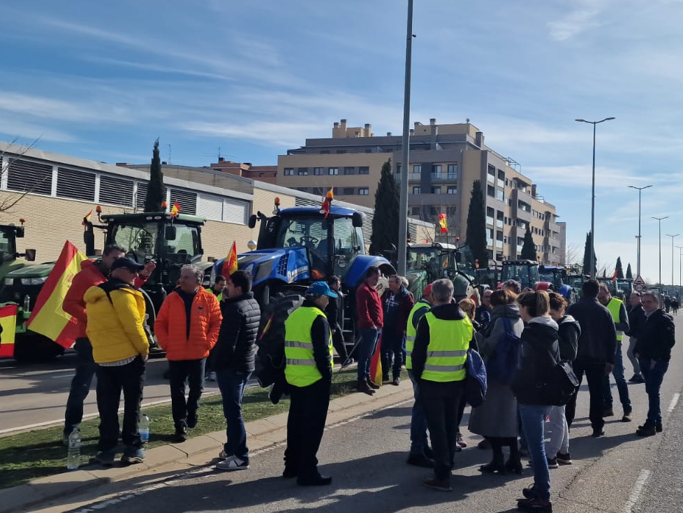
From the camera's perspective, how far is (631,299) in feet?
40.4

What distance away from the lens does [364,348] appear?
12.1 m

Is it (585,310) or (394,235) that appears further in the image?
(394,235)

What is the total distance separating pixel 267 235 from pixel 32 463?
355 inches

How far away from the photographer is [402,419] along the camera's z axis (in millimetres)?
10142

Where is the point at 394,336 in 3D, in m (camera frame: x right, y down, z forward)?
(0.95, 1.41, 12.68)

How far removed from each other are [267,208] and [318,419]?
122ft

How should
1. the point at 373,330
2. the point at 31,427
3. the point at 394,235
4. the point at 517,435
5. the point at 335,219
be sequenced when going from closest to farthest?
the point at 517,435 < the point at 31,427 < the point at 373,330 < the point at 335,219 < the point at 394,235

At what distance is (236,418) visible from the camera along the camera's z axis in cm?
720

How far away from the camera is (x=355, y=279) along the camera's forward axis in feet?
47.7

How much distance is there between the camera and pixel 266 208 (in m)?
43.0

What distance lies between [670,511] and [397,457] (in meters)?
2.92

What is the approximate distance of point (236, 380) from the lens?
23.9 feet

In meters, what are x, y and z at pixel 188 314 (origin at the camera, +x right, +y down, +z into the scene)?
(-1.64, 0.62, 7.97)

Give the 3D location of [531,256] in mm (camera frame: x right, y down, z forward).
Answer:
(18084, -19, 67646)

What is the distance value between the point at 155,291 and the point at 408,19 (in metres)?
9.23

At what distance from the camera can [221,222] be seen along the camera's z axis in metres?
39.0

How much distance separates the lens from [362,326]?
11.8 metres

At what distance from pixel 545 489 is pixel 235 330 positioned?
330 centimetres

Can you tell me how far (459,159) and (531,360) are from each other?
74.3 metres

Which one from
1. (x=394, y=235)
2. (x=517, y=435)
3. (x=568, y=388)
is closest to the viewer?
(x=568, y=388)

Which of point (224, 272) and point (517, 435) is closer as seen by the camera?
point (517, 435)

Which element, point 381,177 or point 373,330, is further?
point 381,177
